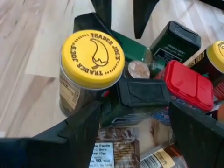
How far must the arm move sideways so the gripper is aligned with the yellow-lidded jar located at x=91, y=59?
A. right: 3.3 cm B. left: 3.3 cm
B
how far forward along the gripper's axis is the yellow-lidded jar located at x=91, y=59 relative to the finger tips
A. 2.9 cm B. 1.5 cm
B
